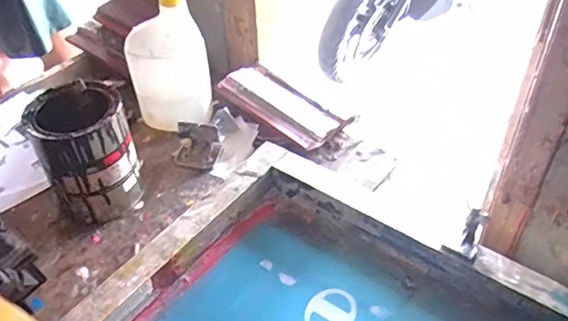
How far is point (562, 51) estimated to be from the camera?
0.540 metres

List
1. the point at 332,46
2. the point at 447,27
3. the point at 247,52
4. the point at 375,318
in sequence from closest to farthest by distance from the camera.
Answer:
the point at 375,318 → the point at 247,52 → the point at 332,46 → the point at 447,27

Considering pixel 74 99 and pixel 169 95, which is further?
pixel 169 95

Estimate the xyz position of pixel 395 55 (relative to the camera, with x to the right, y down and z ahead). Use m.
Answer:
(0.401, -0.378, 1.945)

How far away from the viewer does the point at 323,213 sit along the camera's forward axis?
2.237 ft

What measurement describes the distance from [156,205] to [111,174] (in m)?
0.082

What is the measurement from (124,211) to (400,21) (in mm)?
1411

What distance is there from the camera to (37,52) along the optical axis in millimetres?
1109

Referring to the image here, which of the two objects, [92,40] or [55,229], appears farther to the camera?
[92,40]

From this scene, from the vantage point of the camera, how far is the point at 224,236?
0.660 meters

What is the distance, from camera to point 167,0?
2.242 ft

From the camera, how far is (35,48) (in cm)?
111.0

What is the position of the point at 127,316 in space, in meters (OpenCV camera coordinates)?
(-0.163, 0.163, 0.566)

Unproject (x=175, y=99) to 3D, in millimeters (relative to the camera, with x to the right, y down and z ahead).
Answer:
(-156, -87, 776)

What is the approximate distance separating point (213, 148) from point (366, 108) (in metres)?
1.337

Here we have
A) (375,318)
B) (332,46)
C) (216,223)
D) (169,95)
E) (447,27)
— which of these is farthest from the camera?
(447,27)

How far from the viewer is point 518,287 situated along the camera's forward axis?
1.798 feet

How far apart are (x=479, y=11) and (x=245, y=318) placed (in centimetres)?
173.2

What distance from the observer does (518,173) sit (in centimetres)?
65.4

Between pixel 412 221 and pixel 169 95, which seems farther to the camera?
pixel 169 95

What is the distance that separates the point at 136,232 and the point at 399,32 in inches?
57.58

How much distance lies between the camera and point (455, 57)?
1983 millimetres

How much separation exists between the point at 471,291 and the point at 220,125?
41.5 centimetres
